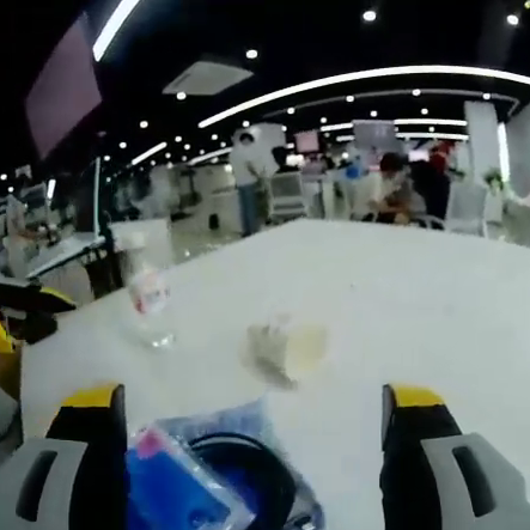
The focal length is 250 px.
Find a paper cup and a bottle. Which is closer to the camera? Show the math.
Paper cup: pixel (288, 345), depth ~ 25.5 cm
Bottle: pixel (145, 281), depth ~ 33.7 cm
Depths: 25.5 < 33.7
Answer: paper cup
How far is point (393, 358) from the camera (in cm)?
27.0
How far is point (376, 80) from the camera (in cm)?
311.3
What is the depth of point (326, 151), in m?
3.072
